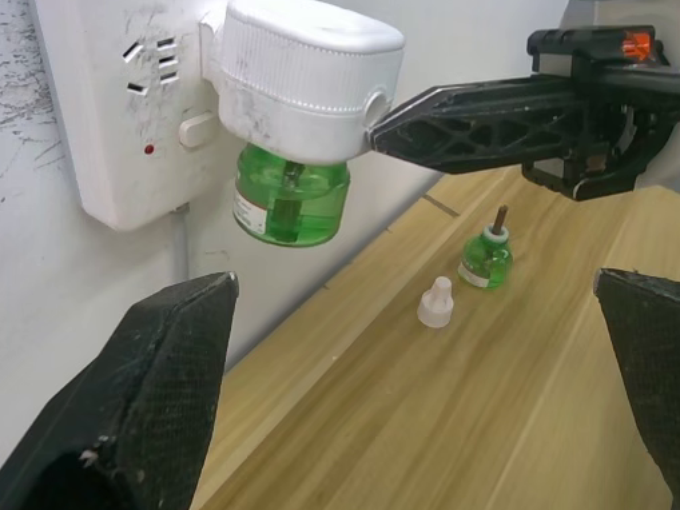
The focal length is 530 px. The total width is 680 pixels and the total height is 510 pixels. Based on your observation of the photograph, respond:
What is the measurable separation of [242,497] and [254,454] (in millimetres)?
27

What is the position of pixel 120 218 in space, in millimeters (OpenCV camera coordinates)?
(-82, -14, 203)

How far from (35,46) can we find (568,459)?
363 mm

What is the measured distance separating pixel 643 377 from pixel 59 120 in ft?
0.625

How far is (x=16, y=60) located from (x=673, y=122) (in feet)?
0.712

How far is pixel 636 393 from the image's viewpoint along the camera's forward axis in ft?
0.284

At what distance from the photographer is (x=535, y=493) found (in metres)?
0.327

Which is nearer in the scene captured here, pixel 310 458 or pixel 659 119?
pixel 659 119

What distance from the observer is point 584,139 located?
0.183 m

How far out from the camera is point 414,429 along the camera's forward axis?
356 mm

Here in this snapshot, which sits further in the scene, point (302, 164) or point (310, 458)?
point (310, 458)

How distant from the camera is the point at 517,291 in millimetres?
456

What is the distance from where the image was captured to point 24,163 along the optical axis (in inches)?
7.39

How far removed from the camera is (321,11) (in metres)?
0.170

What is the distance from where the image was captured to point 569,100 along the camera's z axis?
0.173m

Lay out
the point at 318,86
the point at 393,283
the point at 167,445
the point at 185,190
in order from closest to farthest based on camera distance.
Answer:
the point at 167,445, the point at 318,86, the point at 185,190, the point at 393,283

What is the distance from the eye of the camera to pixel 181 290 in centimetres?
9.0

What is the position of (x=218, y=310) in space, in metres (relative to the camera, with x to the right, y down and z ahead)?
(-0.021, 0.010, 0.094)

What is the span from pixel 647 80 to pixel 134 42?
16.2cm

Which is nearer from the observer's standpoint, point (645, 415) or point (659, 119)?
point (645, 415)

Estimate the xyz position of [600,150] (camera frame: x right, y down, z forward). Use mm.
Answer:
(96, -39, 189)

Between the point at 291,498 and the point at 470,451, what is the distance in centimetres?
11.8

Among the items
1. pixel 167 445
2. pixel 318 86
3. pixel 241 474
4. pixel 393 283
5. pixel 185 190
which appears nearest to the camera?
pixel 167 445
